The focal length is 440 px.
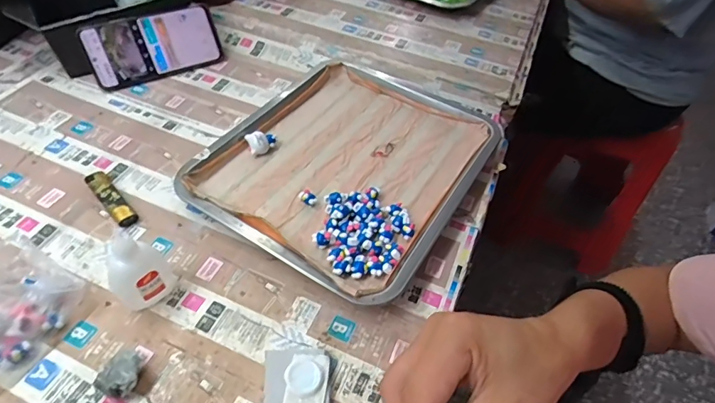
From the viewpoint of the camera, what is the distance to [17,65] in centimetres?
58.3

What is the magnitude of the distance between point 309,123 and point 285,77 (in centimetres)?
10.4

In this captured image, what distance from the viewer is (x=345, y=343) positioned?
0.373 m

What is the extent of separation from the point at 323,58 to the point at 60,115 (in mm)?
333

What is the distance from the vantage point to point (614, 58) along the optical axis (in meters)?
0.796

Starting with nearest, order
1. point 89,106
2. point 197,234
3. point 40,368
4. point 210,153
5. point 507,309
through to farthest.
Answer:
point 40,368 < point 197,234 < point 210,153 < point 89,106 < point 507,309

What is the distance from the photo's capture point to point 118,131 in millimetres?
518

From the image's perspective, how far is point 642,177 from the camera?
112.1cm

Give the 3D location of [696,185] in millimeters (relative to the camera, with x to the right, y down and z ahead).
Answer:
(1061, -50, 1383)

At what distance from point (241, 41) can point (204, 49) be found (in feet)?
0.205

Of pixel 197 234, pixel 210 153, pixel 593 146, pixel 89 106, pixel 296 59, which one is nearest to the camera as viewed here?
pixel 197 234

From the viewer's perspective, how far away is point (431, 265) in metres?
0.431

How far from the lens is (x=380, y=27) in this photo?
26.00 inches

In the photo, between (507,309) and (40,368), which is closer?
(40,368)

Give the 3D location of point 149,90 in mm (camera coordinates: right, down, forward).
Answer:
(-267, -142, 568)

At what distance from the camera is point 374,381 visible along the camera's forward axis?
13.92 inches

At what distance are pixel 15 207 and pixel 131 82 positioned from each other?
0.211 m

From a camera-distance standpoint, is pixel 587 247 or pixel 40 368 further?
pixel 587 247

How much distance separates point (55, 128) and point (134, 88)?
104mm

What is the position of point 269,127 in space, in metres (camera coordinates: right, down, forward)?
(-0.105, -0.089, 0.530)

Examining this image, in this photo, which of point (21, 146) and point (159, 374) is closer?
point (159, 374)

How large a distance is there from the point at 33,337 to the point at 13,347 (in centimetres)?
1.3

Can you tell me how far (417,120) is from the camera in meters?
0.557
